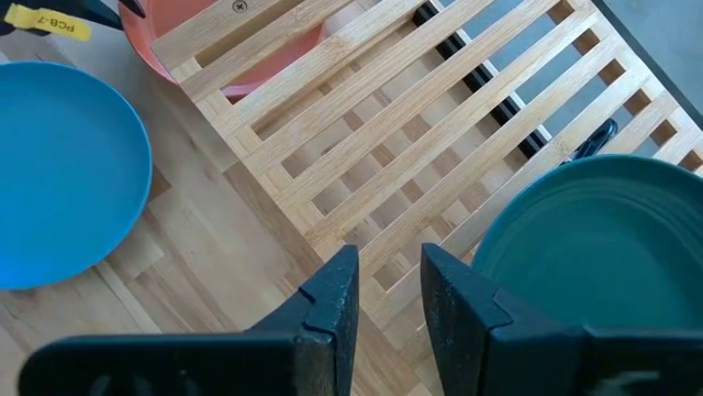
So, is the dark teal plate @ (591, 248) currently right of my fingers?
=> yes
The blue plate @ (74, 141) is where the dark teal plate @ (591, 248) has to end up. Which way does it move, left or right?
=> left
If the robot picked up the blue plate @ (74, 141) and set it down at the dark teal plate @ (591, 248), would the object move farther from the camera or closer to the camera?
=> closer
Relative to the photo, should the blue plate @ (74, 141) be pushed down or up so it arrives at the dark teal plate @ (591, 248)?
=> down
